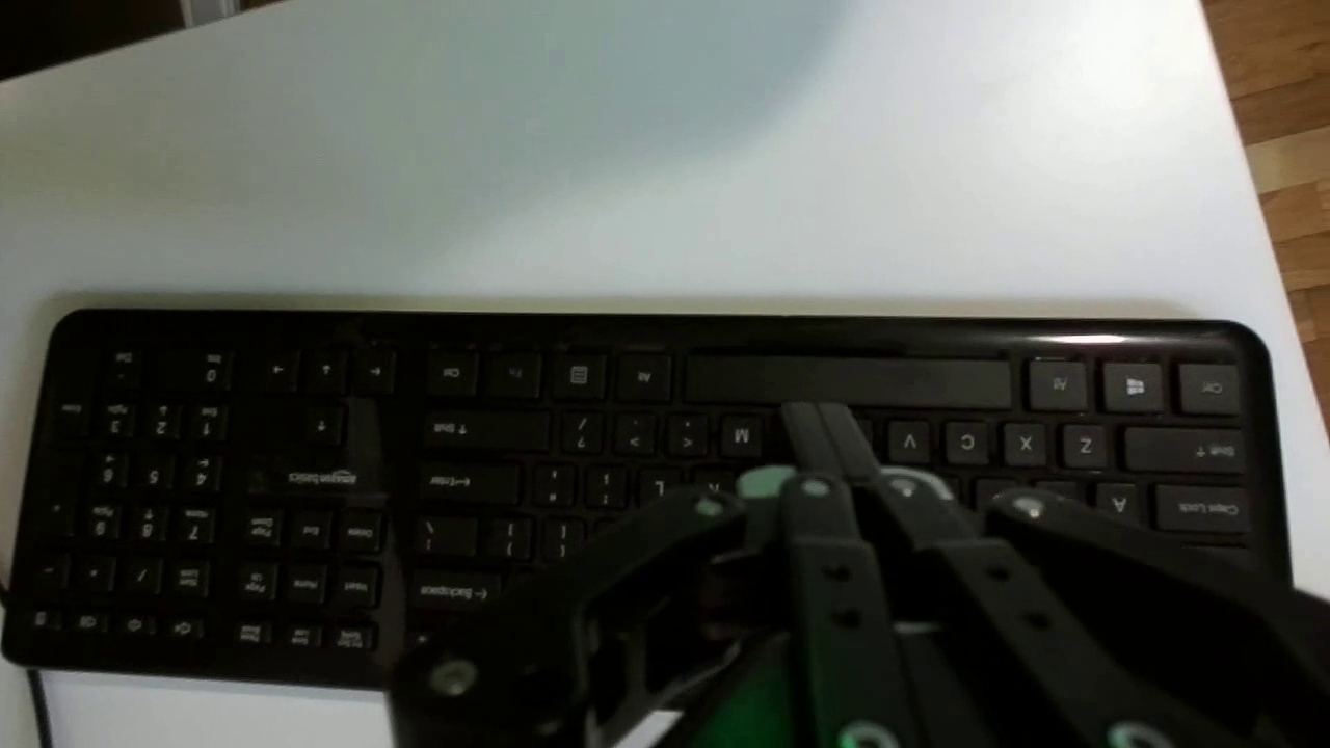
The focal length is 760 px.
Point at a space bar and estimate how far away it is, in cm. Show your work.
Pixel: (847, 381)
Endpoints: (688, 378), (1011, 385)
Size in the image = √((1011 − 688)² + (385 − 378)²) = 323 px
Actual size ≈ 11.0 cm
Distance = focal length × actual size ÷ size in the image = 760 × 11.0 ÷ 323 = 25.9 cm
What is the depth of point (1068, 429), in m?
0.254
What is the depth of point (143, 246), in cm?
32.1
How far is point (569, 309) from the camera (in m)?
0.296
